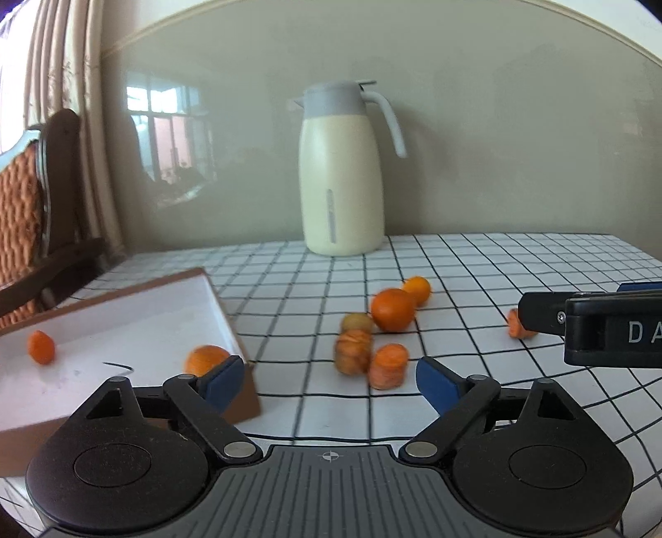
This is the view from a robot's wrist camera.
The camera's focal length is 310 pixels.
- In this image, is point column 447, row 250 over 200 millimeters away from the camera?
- Yes
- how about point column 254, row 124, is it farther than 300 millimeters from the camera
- Yes
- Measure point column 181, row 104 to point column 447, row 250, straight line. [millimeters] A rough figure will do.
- 605 millimeters
